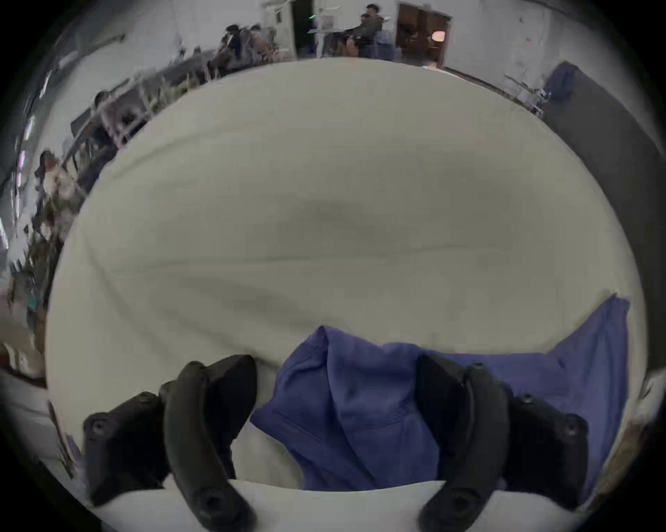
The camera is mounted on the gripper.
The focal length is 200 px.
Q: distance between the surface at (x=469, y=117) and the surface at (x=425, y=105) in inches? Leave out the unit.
2.7

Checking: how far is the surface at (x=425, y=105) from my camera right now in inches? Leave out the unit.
7.3

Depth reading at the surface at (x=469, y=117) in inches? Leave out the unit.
7.1

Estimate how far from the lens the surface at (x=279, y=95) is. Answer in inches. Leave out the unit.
8.0

